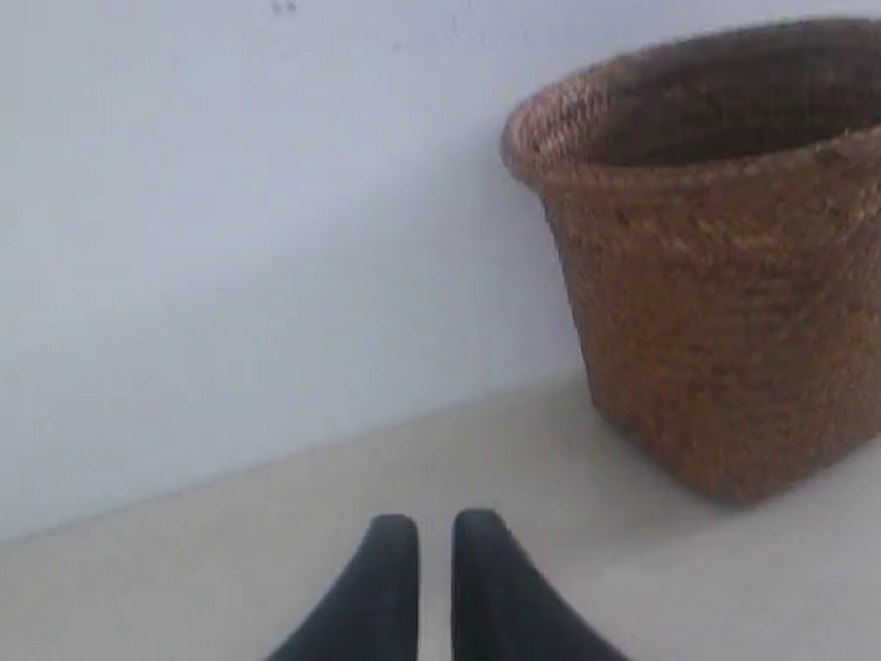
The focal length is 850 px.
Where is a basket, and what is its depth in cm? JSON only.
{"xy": [750, 261], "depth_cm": 44.2}
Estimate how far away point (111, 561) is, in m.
0.632
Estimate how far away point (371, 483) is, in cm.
64.5
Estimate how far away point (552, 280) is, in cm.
67.2
